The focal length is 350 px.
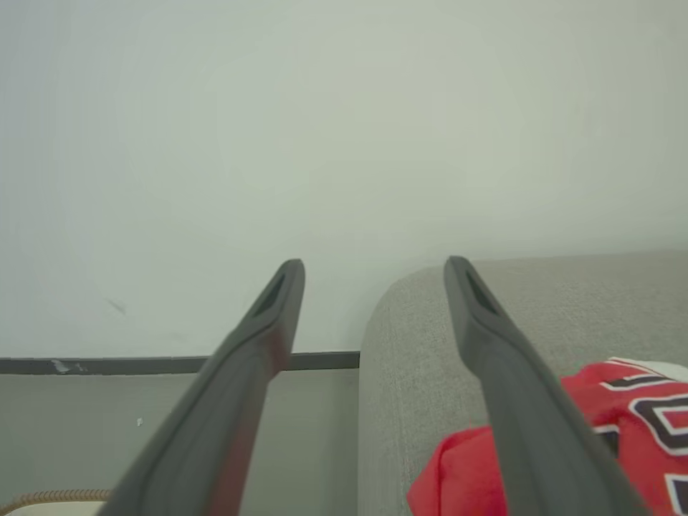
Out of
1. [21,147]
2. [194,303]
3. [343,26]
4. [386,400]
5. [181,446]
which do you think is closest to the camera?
[181,446]

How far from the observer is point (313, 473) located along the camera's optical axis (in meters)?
0.547

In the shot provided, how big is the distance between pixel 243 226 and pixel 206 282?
137mm

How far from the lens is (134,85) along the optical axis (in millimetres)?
437

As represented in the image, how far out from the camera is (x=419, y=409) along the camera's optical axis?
26.1 cm

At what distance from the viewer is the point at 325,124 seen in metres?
0.449

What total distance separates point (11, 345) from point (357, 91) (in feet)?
2.779

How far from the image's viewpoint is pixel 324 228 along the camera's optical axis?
1.754 feet

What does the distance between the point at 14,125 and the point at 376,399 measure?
584 millimetres

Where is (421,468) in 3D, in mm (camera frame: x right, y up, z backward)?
(50, -137, -228)

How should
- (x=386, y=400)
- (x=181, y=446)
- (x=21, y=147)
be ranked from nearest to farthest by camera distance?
(x=181, y=446), (x=386, y=400), (x=21, y=147)

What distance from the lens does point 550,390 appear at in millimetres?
65

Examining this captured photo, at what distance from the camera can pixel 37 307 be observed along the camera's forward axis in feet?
2.160

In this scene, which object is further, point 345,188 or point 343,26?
point 345,188

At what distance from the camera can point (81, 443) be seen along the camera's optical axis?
0.614 metres

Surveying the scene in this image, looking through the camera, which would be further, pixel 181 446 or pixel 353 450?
pixel 353 450

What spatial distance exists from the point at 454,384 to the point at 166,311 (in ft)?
1.817

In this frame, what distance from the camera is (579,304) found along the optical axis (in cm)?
30.8

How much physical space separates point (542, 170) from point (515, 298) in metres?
0.231

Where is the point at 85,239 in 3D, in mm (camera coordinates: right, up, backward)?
(-409, 30, -568)

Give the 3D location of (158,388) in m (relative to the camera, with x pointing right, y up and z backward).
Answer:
(-0.362, -0.257, -0.702)

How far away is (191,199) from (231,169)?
0.082 m

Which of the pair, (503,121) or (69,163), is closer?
(503,121)
